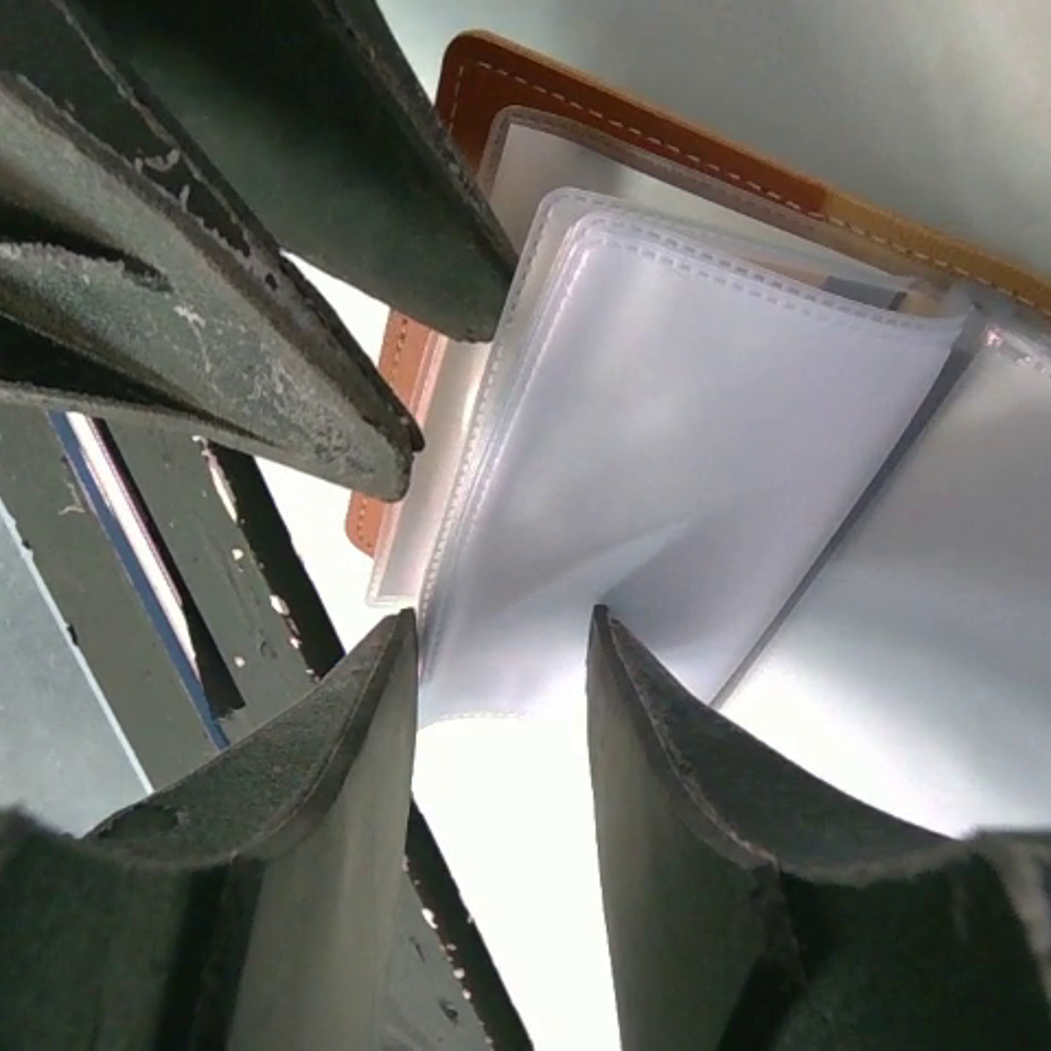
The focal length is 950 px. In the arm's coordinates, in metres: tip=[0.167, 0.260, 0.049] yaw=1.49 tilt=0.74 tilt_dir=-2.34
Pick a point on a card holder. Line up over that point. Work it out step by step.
Card holder: pixel (890, 526)
Going straight down, the gripper lands at: (501, 633)
Offset right in the picture ≈ 0.050 m
Offset up in the picture ≈ 0.023 m
Picture right, in the arm's axes = (cos(yaw), sin(yaw)) = (cos(1.49), sin(1.49)) = (0.081, 0.997)
Picture up, in the arm's axes = (-sin(yaw), cos(yaw)) = (-0.997, 0.081)
Move = offset right × picture right + offset up × picture up = 0.050 × (0.081, 0.997) + 0.023 × (-0.997, 0.081) = (-0.019, 0.052) m
New position = tip + move = (0.167, 0.260) + (-0.019, 0.052) = (0.148, 0.312) m
Length of the move = √((-0.019)² + 0.052²) = 0.055 m
Already lined up (within 0.02 m)? 0.055 ≥ 0.02, so no
